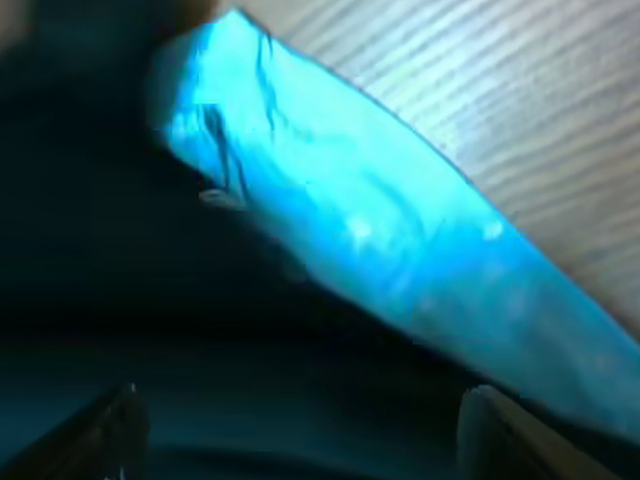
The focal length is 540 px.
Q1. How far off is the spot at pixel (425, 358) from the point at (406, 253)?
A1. 6.2 centimetres.

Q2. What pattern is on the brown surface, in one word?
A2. Stripes

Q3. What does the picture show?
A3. A blurry close-up of a shiny, bright blue, wrinkled object beside a striped brown wood-like surface, with a large dark area on the left and dark gripper fingers at the bottom.

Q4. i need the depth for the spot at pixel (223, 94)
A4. 32.4 centimetres.

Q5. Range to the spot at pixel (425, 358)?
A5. 32.0 centimetres.

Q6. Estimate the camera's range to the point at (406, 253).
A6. 31.6 centimetres.

